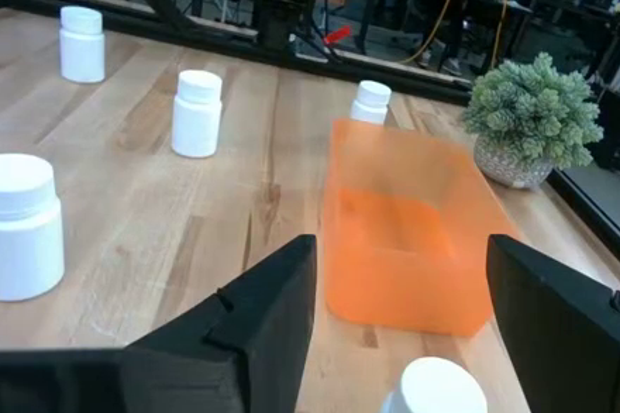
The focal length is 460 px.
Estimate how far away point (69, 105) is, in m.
0.443
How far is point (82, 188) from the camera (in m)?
0.347
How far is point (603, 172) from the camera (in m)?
3.448
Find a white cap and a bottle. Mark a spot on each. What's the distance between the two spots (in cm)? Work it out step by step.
White cap: pixel (82, 20), depth ≈ 46.2 cm
Bottle: pixel (13, 205), depth ≈ 22.5 cm
Gap across the image ≈ 21.1 cm
Depth gap = 46.2 - 22.5 = 23.7 cm
Total distance = √(gap across the image² + depth gap²) = √(21.1² + 23.7²) = 31.7 cm
